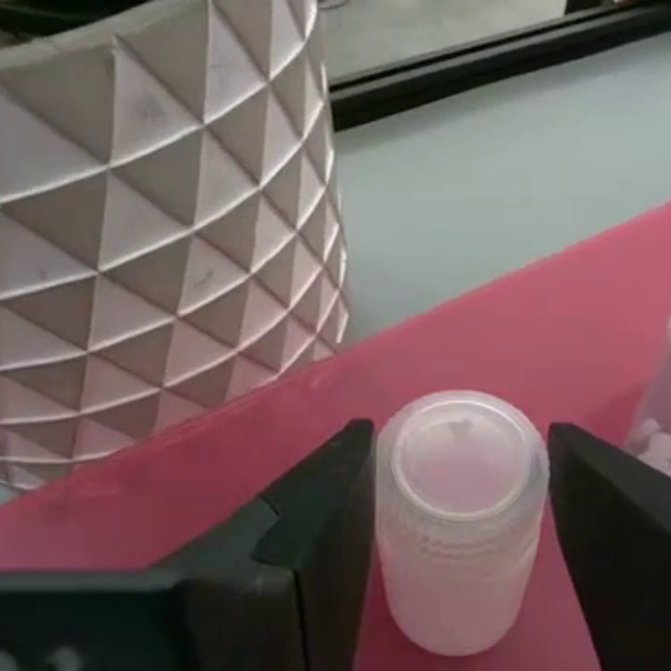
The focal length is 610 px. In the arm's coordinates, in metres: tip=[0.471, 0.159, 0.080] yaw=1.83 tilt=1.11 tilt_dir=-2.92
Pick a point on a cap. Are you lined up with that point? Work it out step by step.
Cap: at (461, 457)
Spot straight below the gripper: (465, 446)
Offset right in the image ≈ -0.001 m
Offset up in the image ≈ -0.002 m
Image right, in the arm's axes = (cos(yaw), sin(yaw)) = (cos(1.83), sin(1.83)) = (-0.256, 0.967)
Image up, in the arm's axes = (-sin(yaw), cos(yaw)) = (-0.967, -0.256)
Move = offset right * image right + offset up * image up = -0.001 * (-0.256, 0.967) + (-0.002) * (-0.967, -0.256) = (0.002, 0.000) m
Target = tip + move = (0.471, 0.159) + (0.002, 0.000) = (0.473, 0.159) m
Distance to move = sqrt(0.002^2 + 0.000^2) = 0.002 m
Lined up (within 0.02 m)? 0.002 < 0.02, so yes
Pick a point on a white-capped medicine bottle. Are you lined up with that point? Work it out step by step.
White-capped medicine bottle: at (457, 526)
Spot straight below the gripper: (465, 446)
Offset right in the image ≈ -0.003 m
Offset up in the image ≈ -0.014 m
Image right, in the arm's axes = (cos(yaw), sin(yaw)) = (cos(1.83), sin(1.83)) = (-0.256, 0.967)
Image up, in the arm's axes = (-sin(yaw), cos(yaw)) = (-0.967, -0.256)
Move = offset right * image right + offset up * image up = -0.003 * (-0.256, 0.967) + (-0.014) * (-0.967, -0.256) = (0.014, 0.001) m
Target = tip + move = (0.471, 0.159) + (0.014, 0.001) = (0.485, 0.160) m
Distance to move = sqrt(0.014^2 + 0.001^2) = 0.014 m
Lined up (within 0.02 m)? 0.014 < 0.02, so yes
